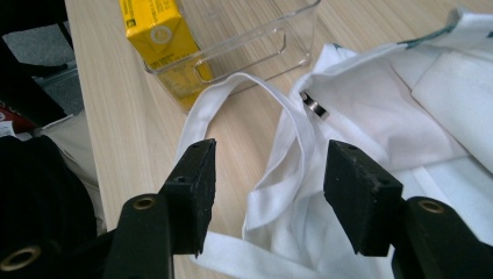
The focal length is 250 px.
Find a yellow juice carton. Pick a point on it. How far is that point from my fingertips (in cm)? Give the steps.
Where the fingertips would meet: at (266, 154), depth ≈ 11.2 cm
Yellow juice carton: at (159, 37), depth ≈ 17.7 cm
Forward = object depth - fingertip depth = 17.7 - 11.2 = 6.5 cm
Right of the fingertips ≈ -7.0 cm
Down from the fingertips ≈ -7.8 cm
Distance = sqrt(forward^2 + right^2 + down^2) = sqrt(6.5^2 + (-7.0)^2 + (-7.8)^2) = 12.3 cm
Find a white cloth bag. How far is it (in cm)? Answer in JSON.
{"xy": [387, 91], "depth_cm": 23.1}
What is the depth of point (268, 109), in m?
0.26
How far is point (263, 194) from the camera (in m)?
0.17
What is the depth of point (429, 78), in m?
0.21
